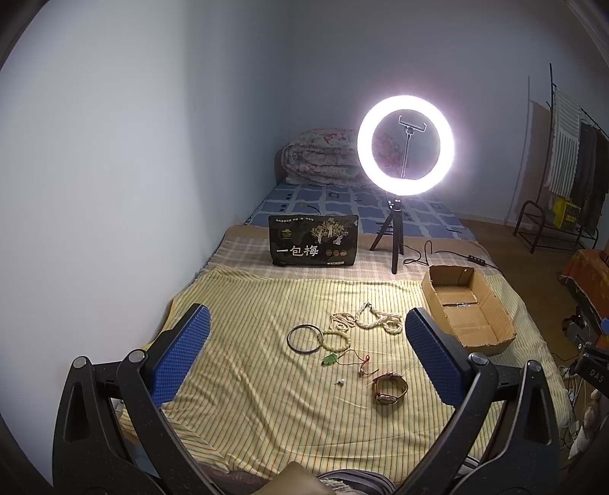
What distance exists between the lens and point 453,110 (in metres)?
1.422

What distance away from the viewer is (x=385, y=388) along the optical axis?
33.9 cm

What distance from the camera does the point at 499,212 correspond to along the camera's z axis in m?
1.737

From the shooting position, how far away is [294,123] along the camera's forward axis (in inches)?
66.64

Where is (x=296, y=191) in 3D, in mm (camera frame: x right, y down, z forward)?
(-49, -273, 1287)

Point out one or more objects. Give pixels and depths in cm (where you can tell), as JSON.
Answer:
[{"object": "bangle", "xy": [305, 339]}, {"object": "rope necklace", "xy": [377, 322]}, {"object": "ring light", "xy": [405, 145]}, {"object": "bag", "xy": [313, 240], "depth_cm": 63.4}, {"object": "pendant", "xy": [330, 359], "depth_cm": 40.1}, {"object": "cloth", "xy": [267, 411], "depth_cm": 30.5}]

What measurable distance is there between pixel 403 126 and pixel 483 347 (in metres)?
0.523

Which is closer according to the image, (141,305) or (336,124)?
(141,305)

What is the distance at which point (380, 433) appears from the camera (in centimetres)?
26.4

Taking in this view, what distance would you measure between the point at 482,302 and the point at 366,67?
5.759ft

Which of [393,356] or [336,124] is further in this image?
[336,124]

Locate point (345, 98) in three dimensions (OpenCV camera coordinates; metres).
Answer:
(0.305, -1.084, 1.542)

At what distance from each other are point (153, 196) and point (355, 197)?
3.277ft

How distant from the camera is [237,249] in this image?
2.379 feet

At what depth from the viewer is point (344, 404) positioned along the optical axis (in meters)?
0.319

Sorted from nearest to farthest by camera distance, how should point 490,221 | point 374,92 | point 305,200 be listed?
point 305,200
point 374,92
point 490,221

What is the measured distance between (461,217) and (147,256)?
2321 mm

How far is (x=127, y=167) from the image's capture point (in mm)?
329
